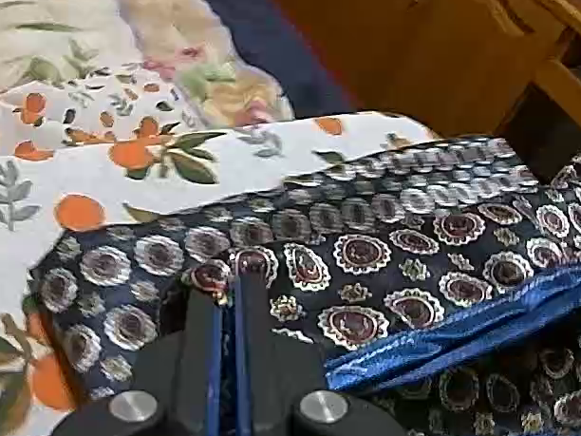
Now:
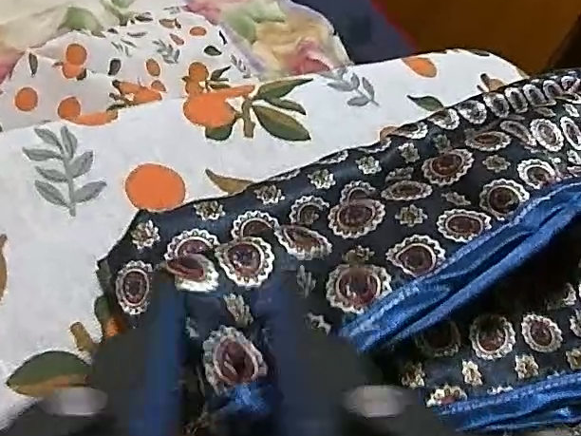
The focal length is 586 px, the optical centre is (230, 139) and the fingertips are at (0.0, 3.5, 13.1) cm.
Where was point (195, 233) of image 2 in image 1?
[107, 249]
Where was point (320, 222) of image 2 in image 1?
[212, 248]
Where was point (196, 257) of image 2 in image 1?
[107, 269]
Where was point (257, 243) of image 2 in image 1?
[159, 261]
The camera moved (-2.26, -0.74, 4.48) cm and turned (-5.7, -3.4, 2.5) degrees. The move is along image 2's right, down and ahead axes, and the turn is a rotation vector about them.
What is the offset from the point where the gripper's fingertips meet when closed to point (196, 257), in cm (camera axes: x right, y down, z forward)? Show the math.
Match in image 1: (107, 269)
Lens distortion: too large to triangulate
Depth by eye ≈ 15.8 cm
Right of the camera = (x - centre x) × depth / focal length = (196 - 230) × 15.8 / 586 = -0.9 cm
Down from the camera = (y - centre y) × depth / focal length = (257 - 139) × 15.8 / 586 = 3.2 cm
Offset = (right, down, depth) - fingertips = (-0.9, 3.2, 15.8) - (0.0, 3.5, 13.1) = (-0.9, -0.3, 2.7) cm
Between the fingers? no
